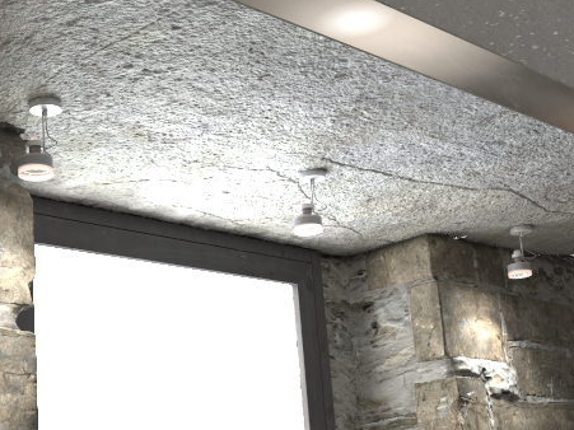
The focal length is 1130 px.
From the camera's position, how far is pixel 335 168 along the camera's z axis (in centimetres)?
303

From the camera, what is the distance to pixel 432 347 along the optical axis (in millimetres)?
3665

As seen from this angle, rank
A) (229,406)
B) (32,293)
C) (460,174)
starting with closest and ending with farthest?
1. (32,293)
2. (460,174)
3. (229,406)

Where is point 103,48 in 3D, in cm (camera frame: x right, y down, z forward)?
(-36, -32, 220)

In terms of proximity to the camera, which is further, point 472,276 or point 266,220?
point 472,276

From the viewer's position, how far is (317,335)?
375 cm

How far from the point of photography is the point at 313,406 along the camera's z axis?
365 centimetres

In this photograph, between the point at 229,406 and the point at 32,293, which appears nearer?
the point at 32,293

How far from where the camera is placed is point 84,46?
2.18 meters

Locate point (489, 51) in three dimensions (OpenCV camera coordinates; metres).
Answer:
(0.18, -0.15, 1.07)

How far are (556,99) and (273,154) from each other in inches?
67.0

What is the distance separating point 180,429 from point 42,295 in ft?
1.93

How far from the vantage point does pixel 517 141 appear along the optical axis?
2.96 metres

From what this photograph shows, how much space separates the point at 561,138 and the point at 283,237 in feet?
3.36

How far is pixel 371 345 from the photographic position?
3849 millimetres

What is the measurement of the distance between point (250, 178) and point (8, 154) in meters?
0.74

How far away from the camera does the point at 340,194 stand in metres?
3.27

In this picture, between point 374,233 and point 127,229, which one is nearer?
point 127,229

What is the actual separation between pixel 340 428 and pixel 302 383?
22 centimetres

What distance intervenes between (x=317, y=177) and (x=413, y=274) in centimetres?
85

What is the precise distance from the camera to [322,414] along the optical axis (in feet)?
12.0

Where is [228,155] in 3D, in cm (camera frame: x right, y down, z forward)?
(-15, -15, 286)

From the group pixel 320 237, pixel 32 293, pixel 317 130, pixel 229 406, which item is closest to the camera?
pixel 317 130
